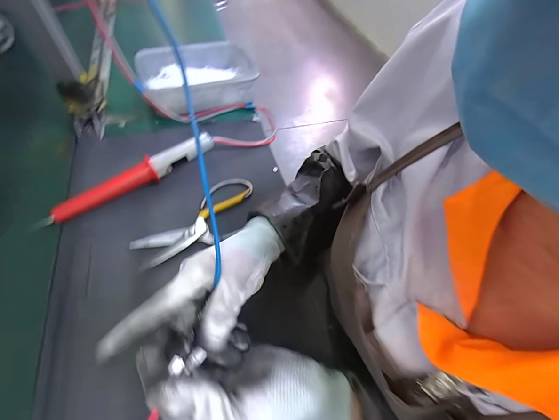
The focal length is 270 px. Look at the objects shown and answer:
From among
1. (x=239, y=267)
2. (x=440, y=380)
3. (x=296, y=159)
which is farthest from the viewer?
(x=296, y=159)

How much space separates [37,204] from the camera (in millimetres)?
482

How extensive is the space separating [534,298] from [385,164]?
138 mm

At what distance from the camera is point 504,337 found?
15.8 centimetres

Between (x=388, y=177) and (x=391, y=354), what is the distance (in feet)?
0.423

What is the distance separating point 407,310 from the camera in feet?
0.633

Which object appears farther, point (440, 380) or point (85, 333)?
point (85, 333)

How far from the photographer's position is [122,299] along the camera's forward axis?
0.316m

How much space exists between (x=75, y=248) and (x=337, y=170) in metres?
0.352

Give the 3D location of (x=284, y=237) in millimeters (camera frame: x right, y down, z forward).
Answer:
(6, 29, 288)

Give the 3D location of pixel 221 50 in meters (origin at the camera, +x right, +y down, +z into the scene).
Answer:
(-0.132, -0.362, 0.609)

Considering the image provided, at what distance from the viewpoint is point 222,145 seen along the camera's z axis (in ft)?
1.607

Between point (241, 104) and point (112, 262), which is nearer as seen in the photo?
point (112, 262)

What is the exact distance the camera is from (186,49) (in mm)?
581

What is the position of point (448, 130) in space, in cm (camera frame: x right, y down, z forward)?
(10.9, -5.1, 17.3)

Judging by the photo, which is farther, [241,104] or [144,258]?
[241,104]

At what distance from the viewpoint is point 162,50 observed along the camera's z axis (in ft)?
1.845

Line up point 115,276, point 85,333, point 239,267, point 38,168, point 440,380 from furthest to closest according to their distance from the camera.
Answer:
point 38,168
point 115,276
point 85,333
point 239,267
point 440,380

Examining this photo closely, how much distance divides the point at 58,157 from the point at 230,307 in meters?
0.464

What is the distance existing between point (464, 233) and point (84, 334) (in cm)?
36.4

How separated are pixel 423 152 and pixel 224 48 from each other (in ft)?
1.911

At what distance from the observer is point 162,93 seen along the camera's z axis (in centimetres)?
48.0

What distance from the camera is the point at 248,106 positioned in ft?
1.910
